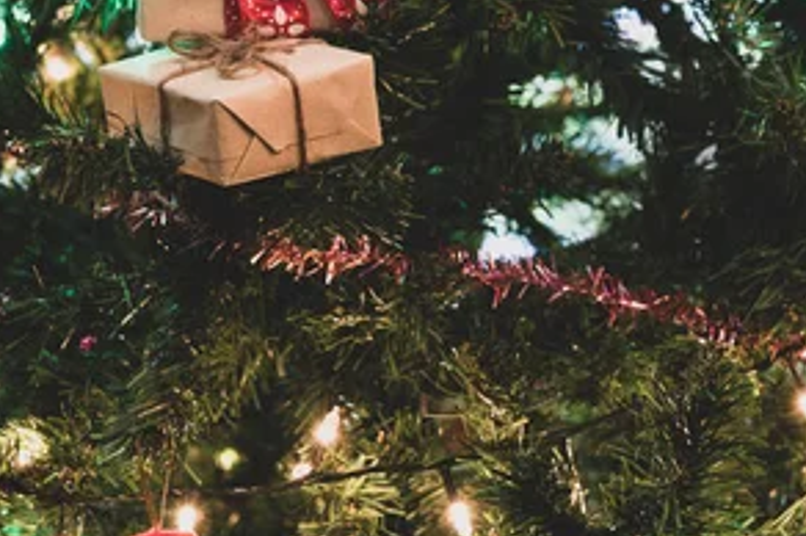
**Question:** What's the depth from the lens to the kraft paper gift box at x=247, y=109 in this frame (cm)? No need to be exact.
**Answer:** 82

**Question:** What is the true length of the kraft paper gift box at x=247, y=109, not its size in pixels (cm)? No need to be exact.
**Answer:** 9

